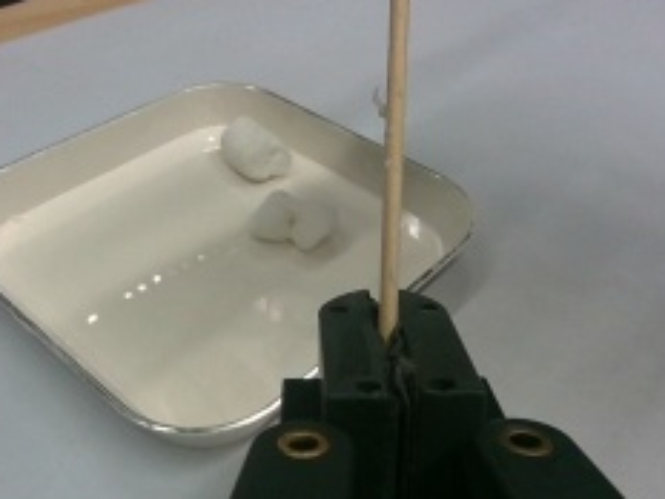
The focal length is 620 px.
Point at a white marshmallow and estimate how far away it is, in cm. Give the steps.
Position in the image: (256, 156)
Opposite edges: (228, 126), (279, 177)
Span in pixels = √((279 − 228)² + (177 − 126)²) = 72 px
Physical span ≈ 3.1 cm
Depth = focal length × physical span / span in pixels = 620 × 3.1 / 72 = 26.7 cm
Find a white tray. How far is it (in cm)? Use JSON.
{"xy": [101, 233], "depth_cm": 23.7}
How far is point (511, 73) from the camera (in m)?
0.345
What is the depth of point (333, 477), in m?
0.068
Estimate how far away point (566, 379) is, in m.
0.201
